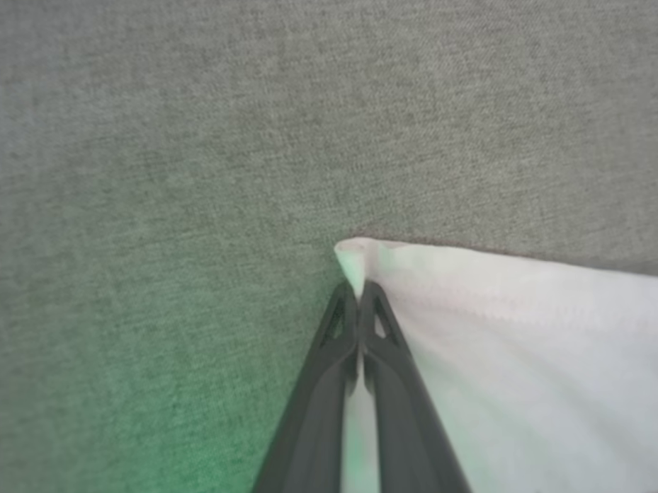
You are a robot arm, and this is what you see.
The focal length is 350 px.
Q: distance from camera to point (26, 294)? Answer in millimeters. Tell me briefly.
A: Point (26, 294) is at a depth of 79 millimetres.
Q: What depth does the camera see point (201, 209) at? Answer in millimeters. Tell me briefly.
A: Judging by eye, point (201, 209) is 81 millimetres from the camera.
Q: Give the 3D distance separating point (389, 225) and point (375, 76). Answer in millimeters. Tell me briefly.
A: The distance from point (389, 225) to point (375, 76) is 36 millimetres.
